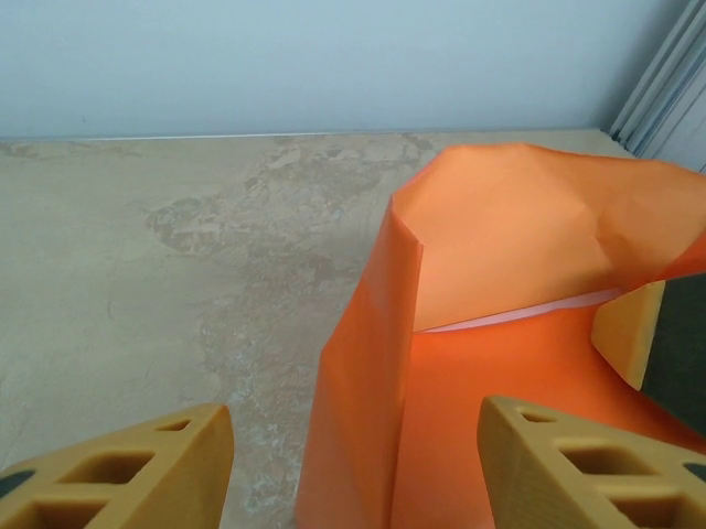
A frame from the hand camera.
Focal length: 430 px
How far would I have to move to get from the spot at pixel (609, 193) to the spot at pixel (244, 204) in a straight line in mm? roughly 330 millimetres
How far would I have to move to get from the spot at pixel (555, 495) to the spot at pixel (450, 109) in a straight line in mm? roughly 663 millimetres
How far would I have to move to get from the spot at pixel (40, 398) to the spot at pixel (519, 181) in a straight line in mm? roughly 300 millimetres
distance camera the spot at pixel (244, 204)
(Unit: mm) Approximately 426 millimetres.
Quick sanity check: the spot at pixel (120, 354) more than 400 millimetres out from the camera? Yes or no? no
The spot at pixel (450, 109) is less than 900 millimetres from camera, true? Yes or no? yes
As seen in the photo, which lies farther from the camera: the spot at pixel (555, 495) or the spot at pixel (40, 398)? Looks like the spot at pixel (40, 398).
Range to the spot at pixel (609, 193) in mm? Close to 171 millimetres.
